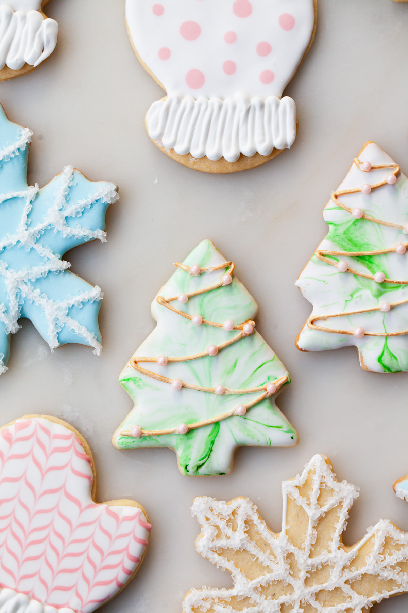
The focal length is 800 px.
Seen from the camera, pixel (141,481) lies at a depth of twelve inches.
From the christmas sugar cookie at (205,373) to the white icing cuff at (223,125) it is four inches.
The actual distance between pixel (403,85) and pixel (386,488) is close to six inches.
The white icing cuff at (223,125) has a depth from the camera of twelve inches.
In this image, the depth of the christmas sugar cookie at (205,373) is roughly twelve inches.
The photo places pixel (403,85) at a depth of thirteen inches.
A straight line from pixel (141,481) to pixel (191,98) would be six inches long.
